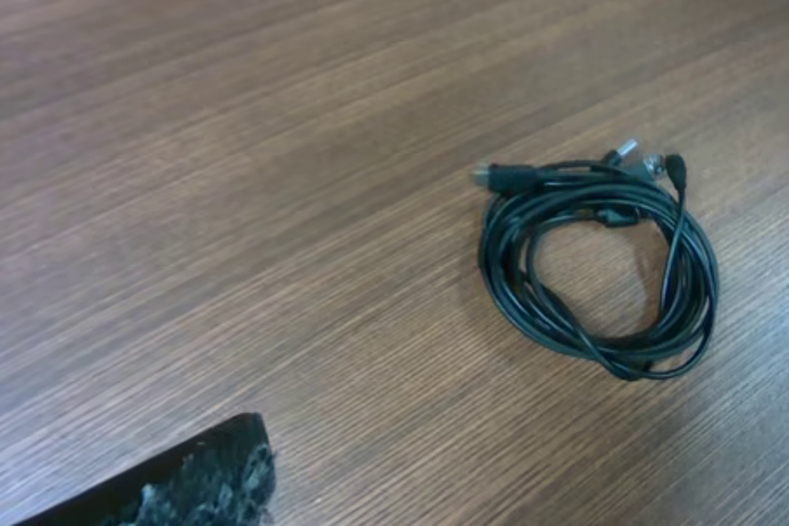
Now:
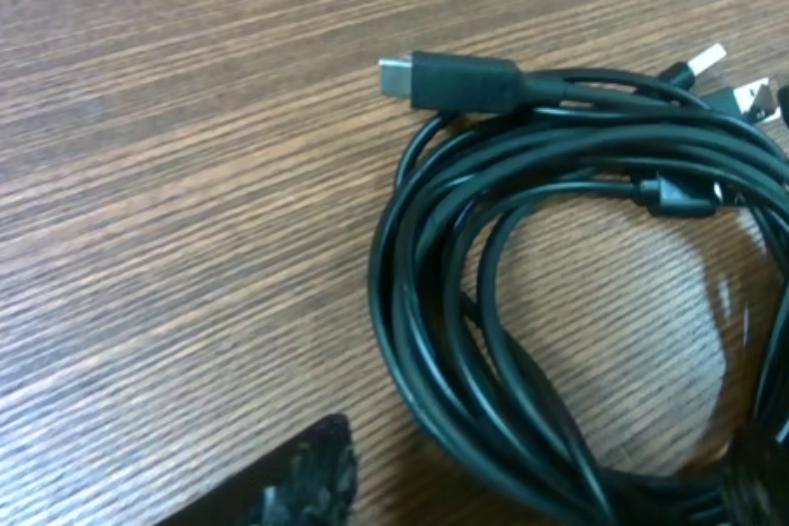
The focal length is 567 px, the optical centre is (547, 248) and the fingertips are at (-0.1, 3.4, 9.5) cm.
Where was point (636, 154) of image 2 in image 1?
[594, 198]
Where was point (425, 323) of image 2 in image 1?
[507, 282]
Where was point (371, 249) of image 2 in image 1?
[478, 254]
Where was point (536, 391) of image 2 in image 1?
[556, 304]
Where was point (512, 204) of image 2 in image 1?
[537, 229]
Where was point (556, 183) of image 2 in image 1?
[557, 217]
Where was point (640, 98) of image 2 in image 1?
[593, 173]
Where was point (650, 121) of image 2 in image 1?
[599, 183]
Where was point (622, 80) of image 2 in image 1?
[584, 164]
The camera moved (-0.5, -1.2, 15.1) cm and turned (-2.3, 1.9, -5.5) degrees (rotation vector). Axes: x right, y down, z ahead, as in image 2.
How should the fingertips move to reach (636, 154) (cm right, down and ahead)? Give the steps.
Same point in image 1: (594, 198)
Lens distortion: small
Corrected for the turn = (594, 198) rotated by (2.3, -1.9, 5.5) degrees = (581, 179)
Disparity in x = 581 - 636 = -55 px
Pixels from centre = 581 - 547 = 34 px
Depth = (focal length * move right - pixels from centre * move ahead) / disparity = (567 * (-0.5) - 34 * 15.1) / (-55) = (-283.5 - 513.4) / (-55) = -796.9 / (-55) = 14.5 cm
Right of the camera = (x - centre x) * depth / focal length = (636 - 547) * 14.5 / 567 = 2.3 cm
Down from the camera = (y - centre y) * depth / focal length = (154 - 248) * 14.5 / 567 = -2.4 cm
From the fingertips = (right, down, depth) - fingertips = (2.3, -2.4, 14.5) - (-0.1, 3.4, 9.5) = (2.4, -5.8, 5.0) cm
Between the fingers? no
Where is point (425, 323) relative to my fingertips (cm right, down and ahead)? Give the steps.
Same point in image 1: (507, 282)
Lens distortion: small
Corrected for the turn = (507, 282) rotated by (2.3, -1.9, 5.5) degrees = (486, 254)
Disparity in y = 254 - 323 = -69 px
Pixels from centre = 254 - 248 = 6 px
Depth = (focal length * move down - pixels from centre * move ahead) / disparity = (567 * (-1.2) - 6 * 15.1) / (-69) = (-680.4 - 90.6) / (-69) = -771 / (-69) = 11.2 cm
Right of the camera = (x - centre x) * depth / focal length = (425 - 547) * 11.2 / 567 = -2.4 cm
Down from the camera = (y - centre y) * depth / focal length = (323 - 248) * 11.2 / 567 = 1.5 cm
From the fingertips = (right, down, depth) - fingertips = (-2.4, 1.5, 11.2) - (-0.1, 3.4, 9.5) = (-2.3, -1.9, 1.7) cm
Between the fingers? no
